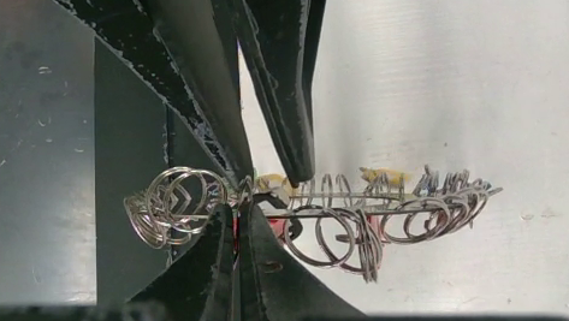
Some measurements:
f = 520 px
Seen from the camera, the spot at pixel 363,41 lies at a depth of 15.0 inches.
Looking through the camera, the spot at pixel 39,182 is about 16.9 inches away.
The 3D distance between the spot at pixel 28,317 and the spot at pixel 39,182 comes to 17.4 inches.
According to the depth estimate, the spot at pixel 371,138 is 14.7 inches from the camera.
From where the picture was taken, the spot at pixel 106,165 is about 16.4 inches away.
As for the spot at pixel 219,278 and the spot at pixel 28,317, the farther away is the spot at pixel 219,278.
